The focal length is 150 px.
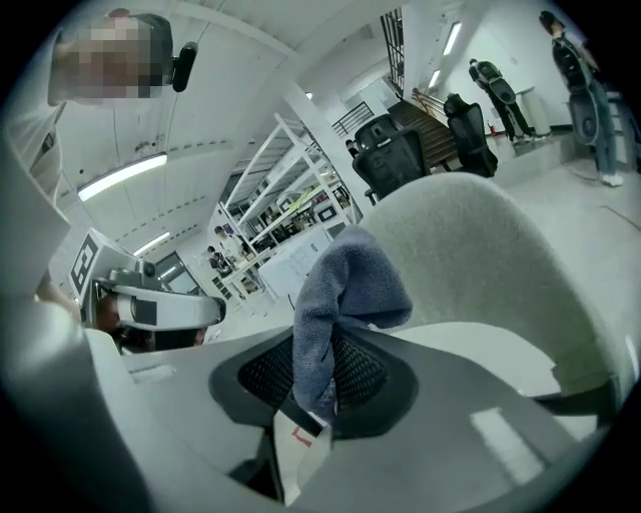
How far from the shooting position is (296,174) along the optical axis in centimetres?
208.6

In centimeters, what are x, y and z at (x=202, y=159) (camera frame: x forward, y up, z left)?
(211.0, 171.2, 210.3)

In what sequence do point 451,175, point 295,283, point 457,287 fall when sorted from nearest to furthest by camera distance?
point 451,175 → point 457,287 → point 295,283

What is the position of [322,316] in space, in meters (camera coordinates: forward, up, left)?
(0.089, -0.038, -0.002)

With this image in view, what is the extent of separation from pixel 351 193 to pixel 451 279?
1865mm

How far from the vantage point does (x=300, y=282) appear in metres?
1.23

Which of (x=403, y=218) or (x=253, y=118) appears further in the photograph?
(x=253, y=118)

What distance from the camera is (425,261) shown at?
228 millimetres

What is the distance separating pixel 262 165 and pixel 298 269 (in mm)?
1771

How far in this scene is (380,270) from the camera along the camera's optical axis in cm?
9.3

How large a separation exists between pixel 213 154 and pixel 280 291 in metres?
2.62

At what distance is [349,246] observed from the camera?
9.4 cm

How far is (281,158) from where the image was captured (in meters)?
2.12

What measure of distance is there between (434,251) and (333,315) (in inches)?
8.68

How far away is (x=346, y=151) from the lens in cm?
168.1

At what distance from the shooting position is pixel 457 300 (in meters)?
0.20

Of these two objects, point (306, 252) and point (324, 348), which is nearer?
point (324, 348)
